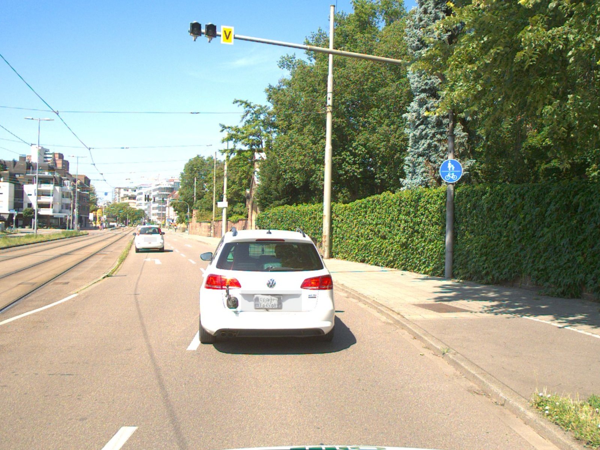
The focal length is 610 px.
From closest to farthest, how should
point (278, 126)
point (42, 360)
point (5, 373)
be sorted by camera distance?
point (5, 373), point (42, 360), point (278, 126)

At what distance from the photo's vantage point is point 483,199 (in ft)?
48.4

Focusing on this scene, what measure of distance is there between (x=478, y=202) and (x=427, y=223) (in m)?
3.37

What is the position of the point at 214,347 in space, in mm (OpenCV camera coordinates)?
(-1040, 1418, 7365)

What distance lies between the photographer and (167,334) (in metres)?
8.21

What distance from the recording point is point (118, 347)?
7.64 meters

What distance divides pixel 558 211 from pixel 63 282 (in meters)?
11.6

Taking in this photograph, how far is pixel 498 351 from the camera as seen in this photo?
22.6ft

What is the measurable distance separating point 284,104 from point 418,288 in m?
29.2

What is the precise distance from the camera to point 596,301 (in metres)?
10.7

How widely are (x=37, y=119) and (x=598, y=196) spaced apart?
167 feet

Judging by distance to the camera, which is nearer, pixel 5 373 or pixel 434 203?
pixel 5 373

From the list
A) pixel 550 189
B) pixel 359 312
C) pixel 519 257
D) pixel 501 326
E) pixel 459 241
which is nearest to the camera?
pixel 501 326

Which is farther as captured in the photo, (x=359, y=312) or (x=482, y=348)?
(x=359, y=312)

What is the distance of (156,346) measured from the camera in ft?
24.8

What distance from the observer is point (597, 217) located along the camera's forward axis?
11.3 metres

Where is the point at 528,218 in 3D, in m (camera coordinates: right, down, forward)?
(5.13, -0.13, 13.56)

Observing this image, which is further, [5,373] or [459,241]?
[459,241]

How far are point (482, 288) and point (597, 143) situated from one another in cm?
561

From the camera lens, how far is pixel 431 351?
7229mm

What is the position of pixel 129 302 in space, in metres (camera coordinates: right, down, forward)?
(-3.20, 1.40, 11.43)

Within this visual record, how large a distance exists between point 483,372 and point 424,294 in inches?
249

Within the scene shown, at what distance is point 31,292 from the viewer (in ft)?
44.6
